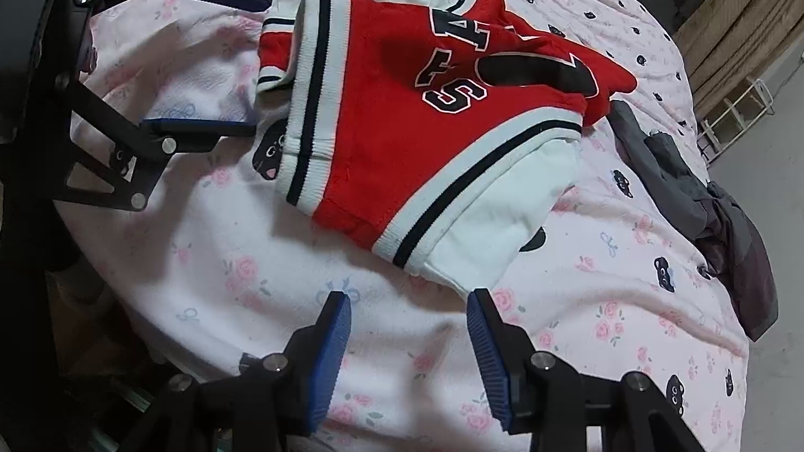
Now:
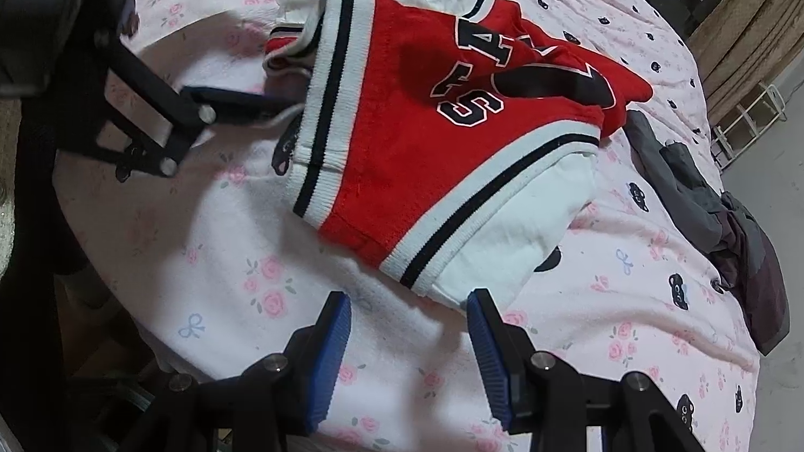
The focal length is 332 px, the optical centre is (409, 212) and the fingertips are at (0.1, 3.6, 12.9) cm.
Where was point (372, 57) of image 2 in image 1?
[352, 51]
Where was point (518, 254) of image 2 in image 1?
[504, 233]
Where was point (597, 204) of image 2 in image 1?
[580, 188]
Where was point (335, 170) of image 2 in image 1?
[324, 158]
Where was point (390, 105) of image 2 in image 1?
[373, 95]
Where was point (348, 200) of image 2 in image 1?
[339, 186]
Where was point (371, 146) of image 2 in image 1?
[357, 134]
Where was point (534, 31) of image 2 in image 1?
[518, 22]
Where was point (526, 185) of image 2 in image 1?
[511, 167]
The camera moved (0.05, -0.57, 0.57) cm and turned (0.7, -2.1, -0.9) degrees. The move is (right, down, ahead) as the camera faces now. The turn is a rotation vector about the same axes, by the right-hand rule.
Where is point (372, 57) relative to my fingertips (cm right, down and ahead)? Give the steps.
Same point in image 1: (352, 51)
Lens distortion: too large to triangulate
Estimated depth ≈ 11.9 cm
Right of the camera ≈ -1.4 cm
Down from the camera ≈ -6.1 cm
From the fingertips = (right, down, depth) - fingertips = (-1.4, -6.1, 11.9) - (0.1, 3.6, 12.9) = (-1.5, -9.7, -1.0) cm
Between the fingers? no
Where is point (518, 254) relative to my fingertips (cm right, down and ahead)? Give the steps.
Same point in image 1: (504, 233)
Lens distortion: small
With the camera's turn undone = (504, 233) rotated by (-0.7, 2.1, 0.9) degrees = (517, 239)
Disparity in y = 239 - 254 = -15 px
Pixels from centre = 239 - 212 = 27 px
Depth = (focal length * move down - pixels from centre * move ahead) / disparity = (332 * (-0.57) - 27 * 0.57) / (-15) = (-189.24 - 15.39) / (-15) = -204.63 / (-15) = 13.6 cm
Right of the camera ≈ 4.7 cm
Down from the camera ≈ 1.8 cm
From the fingertips = (right, down, depth) - fingertips = (4.7, 1.8, 13.6) - (0.1, 3.6, 12.9) = (4.6, -1.8, 0.7) cm
Between the fingers? maybe
